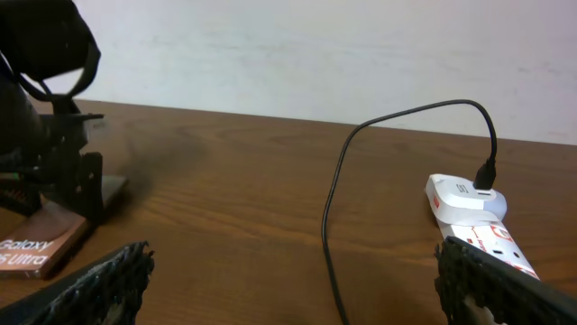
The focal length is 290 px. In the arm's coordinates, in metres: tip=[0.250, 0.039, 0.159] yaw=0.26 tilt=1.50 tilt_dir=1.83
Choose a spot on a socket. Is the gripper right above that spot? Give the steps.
Socket: pixel (469, 203)
Where the gripper would land: below the picture
Error right in the picture ~ 0.193 m
Error up in the picture ~ 0.186 m
Picture right, in the arm's axes = (cos(yaw), sin(yaw)) = (cos(0.26), sin(0.26)) = (0.966, 0.257)
Picture up, in the arm's axes = (-sin(yaw), cos(yaw)) = (-0.257, 0.966)
Move = error right * picture right + error up * picture up = 0.193 * (0.966, 0.257) + 0.186 * (-0.257, 0.966) = (0.139, 0.229) m
New position = tip + move = (0.250, 0.039) + (0.139, 0.229) = (0.389, 0.268) m
Length of the move = sqrt(0.139**2 + 0.229**2) = 0.268 m
Lined up (within 0.02 m)? 0.268 >= 0.02, so no
